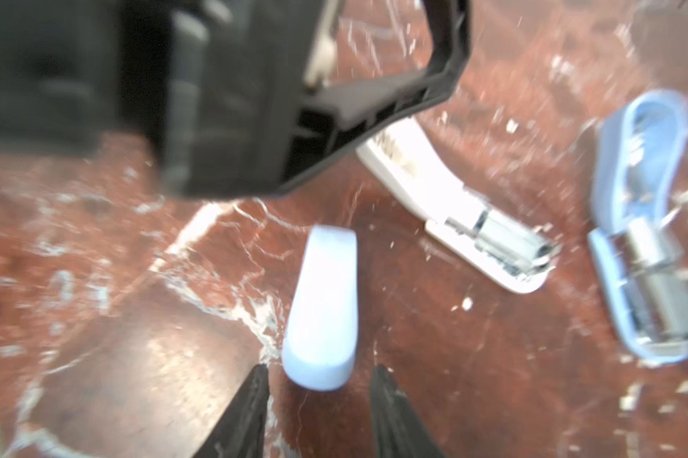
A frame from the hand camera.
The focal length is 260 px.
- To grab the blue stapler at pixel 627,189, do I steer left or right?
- My answer: right.
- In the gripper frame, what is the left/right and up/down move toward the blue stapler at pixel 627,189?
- Move 15.7 cm right and 4.4 cm up.
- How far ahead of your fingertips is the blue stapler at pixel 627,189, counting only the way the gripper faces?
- I'd say 6.1 cm.
